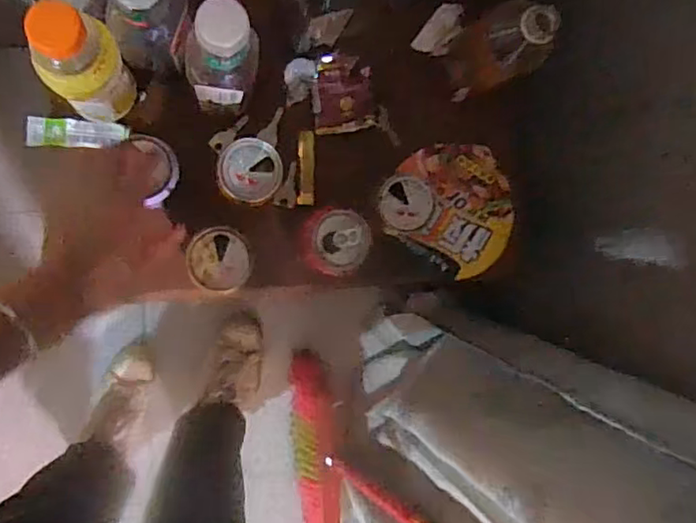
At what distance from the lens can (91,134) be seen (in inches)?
23.31

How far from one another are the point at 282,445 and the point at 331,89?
2.488 ft

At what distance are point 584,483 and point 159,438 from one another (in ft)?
2.704

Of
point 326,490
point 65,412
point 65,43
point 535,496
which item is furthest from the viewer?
point 65,412

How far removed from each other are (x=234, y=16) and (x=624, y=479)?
1.673ft

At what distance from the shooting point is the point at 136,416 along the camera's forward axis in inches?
42.83

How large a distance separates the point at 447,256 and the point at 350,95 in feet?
0.680

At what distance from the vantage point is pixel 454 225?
683mm

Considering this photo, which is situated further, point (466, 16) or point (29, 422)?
point (29, 422)

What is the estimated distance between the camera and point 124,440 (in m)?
1.062

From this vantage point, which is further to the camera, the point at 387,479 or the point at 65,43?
the point at 387,479

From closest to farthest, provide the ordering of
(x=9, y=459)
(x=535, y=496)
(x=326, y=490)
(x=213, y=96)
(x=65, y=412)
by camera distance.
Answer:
(x=213, y=96)
(x=535, y=496)
(x=9, y=459)
(x=326, y=490)
(x=65, y=412)

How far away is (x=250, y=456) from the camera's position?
3.721 ft

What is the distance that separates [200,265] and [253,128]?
179 millimetres

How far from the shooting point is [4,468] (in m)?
0.972

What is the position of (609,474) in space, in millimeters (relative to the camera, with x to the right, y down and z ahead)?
(230, 187, 568)

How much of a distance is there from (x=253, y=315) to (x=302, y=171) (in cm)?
55.3

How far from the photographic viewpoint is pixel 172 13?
1.595 ft

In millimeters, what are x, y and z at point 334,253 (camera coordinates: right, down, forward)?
(-13, -8, 546)

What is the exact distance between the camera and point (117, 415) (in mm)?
1058

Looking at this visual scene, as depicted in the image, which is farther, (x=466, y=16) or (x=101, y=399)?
(x=101, y=399)

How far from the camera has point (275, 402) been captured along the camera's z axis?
1.185m

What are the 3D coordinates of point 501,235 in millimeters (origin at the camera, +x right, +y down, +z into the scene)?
(172, -31, 693)
